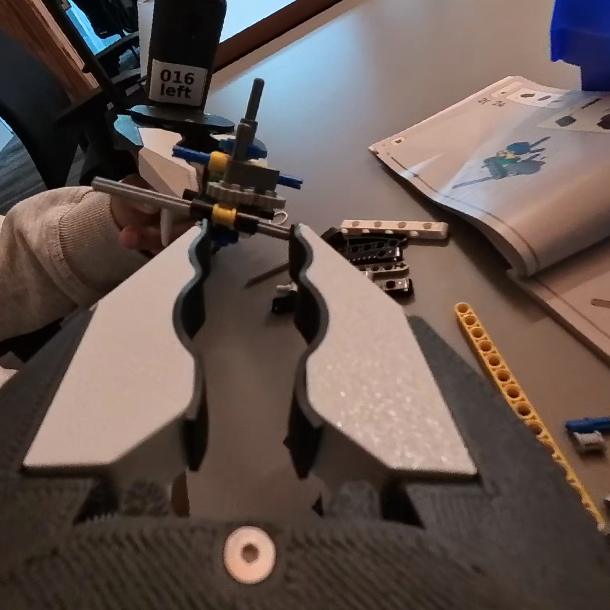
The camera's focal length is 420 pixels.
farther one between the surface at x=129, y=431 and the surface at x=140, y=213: The surface at x=140, y=213.
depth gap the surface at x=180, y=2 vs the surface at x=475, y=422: 16.1 cm.
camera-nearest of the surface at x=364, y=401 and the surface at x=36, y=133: The surface at x=364, y=401.
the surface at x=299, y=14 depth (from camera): 65.2 cm.
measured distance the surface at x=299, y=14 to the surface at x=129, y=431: 77.1 cm.
